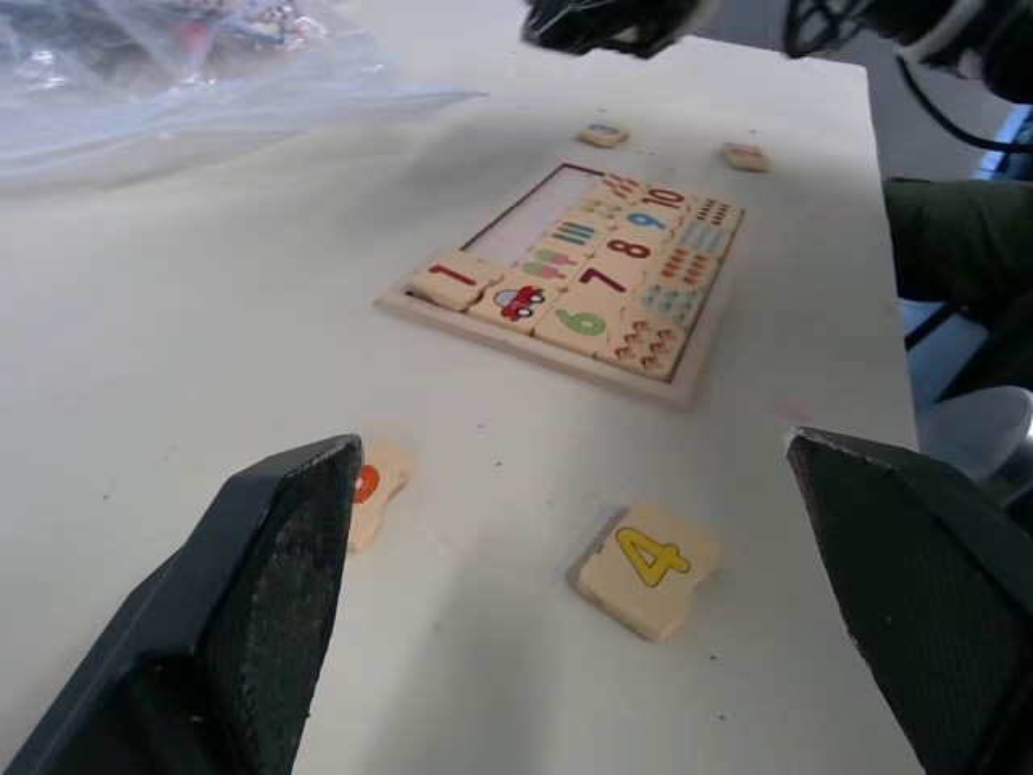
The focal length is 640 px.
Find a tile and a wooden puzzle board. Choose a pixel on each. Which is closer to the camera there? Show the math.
Tile: pixel (654, 557), depth ≈ 17.1 cm
Wooden puzzle board: pixel (551, 218), depth ≈ 33.9 cm
Depths: 17.1 < 33.9
Closer to the camera: tile
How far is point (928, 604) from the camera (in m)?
0.069
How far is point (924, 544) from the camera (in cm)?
7.0
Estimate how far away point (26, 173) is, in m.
0.317
